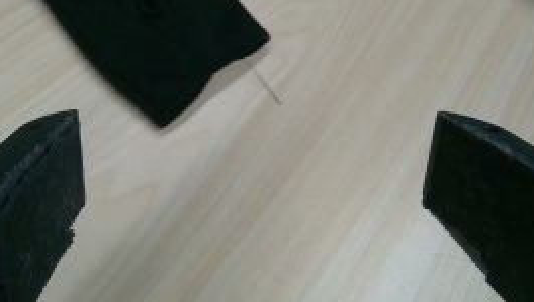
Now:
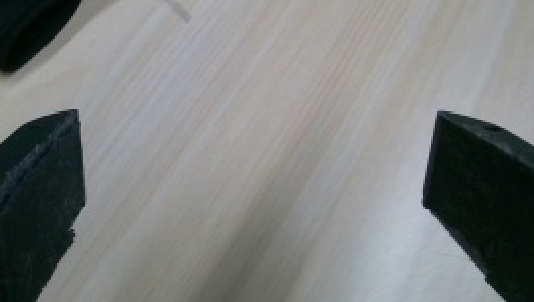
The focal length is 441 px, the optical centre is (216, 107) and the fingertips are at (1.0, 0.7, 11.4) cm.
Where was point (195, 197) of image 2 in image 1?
[281, 228]
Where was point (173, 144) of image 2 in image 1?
[268, 190]
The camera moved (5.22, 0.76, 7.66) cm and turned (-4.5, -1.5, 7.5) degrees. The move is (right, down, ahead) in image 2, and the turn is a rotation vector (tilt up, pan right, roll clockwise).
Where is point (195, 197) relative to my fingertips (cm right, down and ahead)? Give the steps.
Match in image 1: (281, 228)
Lens distortion: small
With the camera's turn undone = (281, 228) rotated by (4.5, 1.5, -7.5) degrees = (304, 182)
Disparity in x = 304 - 195 = 109 px
Pixels from centre = 304 - 216 = 88 px
Depth = (focal length × move right - pixels from centre × move ahead) / disparity = (441 × 5.22 - 88 × 7.66) / 109 = (2302.02 - 674.08) / 109 = 1627.94 / 109 = 14.9 cm
Right of the camera = (x - centre x) × depth / focal length = (195 - 216) × 14.9 / 441 = -0.7 cm
Down from the camera = (y - centre y) × depth / focal length = (197 - 107) × 14.9 / 441 = 3.0 cm
Offset = (right, down, depth) - fingertips = (-0.7, 3.0, 14.9) - (1.0, 0.7, 11.4) = (-1.7, 2.3, 3.5) cm
If I closed now, would that point be between the fingertips? no
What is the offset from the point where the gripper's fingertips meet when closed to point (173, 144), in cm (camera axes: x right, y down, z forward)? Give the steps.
Match in image 1: (268, 190)
Lens distortion: small
With the camera's turn undone = (268, 190) rotated by (4.5, 1.5, -7.5) degrees = (287, 147)
Disparity in x = 287 - 173 = 114 px
Pixels from centre = 287 - 216 = 71 px
Depth = (focal length × move right - pixels from centre × move ahead) / disparity = (441 × 5.22 - 71 × 7.66) / 114 = (2302.02 - 543.86) / 114 = 1758.16 / 114 = 15.4 cm
Right of the camera = (x - centre x) × depth / focal length = (173 - 216) × 15.4 / 441 = -1.5 cm
Down from the camera = (y - centre y) × depth / focal length = (144 - 107) × 15.4 / 441 = 1.3 cm
Offset = (right, down, depth) - fingertips = (-1.5, 1.3, 15.4) - (1.0, 0.7, 11.4) = (-2.5, 0.6, 4.0) cm
If I closed now, would that point be between the fingertips? no
